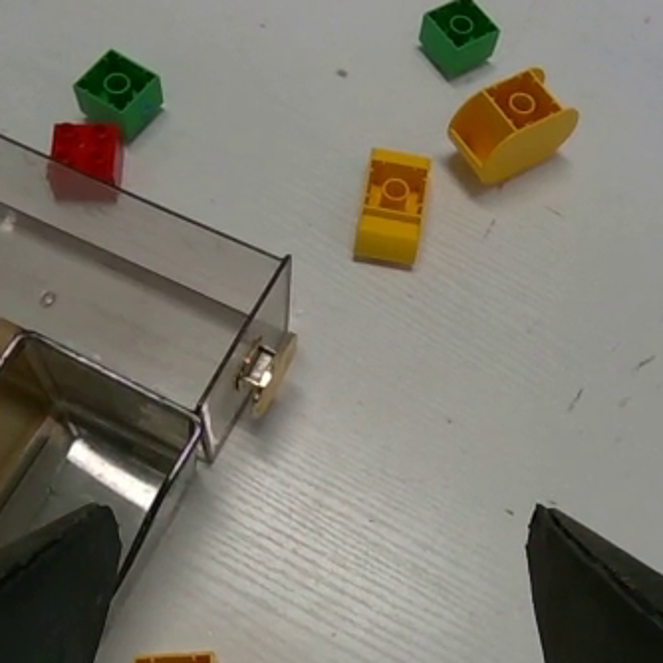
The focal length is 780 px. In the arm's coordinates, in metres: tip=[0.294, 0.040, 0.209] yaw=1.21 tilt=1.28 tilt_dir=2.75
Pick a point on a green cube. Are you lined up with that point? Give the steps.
Green cube: at (118, 92)
Going straight down, the gripper lands at: (291, 656)
Gap right in the picture ≈ -0.102 m
Gap up in the picture ≈ 0.275 m
Picture right, in the arm's axes = (cos(yaw), sin(yaw)) = (cos(1.21), sin(1.21)) = (0.353, 0.936)
Picture up, in the arm's axes = (-sin(yaw), cos(yaw)) = (-0.936, 0.353)
Move = gap right × picture right + gap up × picture up = -0.102 × (0.353, 0.936) + 0.275 × (-0.936, 0.353) = (-0.293, 0.002) m
New position = tip + move = (0.294, 0.040) + (-0.293, 0.002) = (0.001, 0.042) m
Distance to move = √((-0.293)² + 0.002²) = 0.293 m
Lined up (within 0.02 m)? 0.293 ≥ 0.02, so no
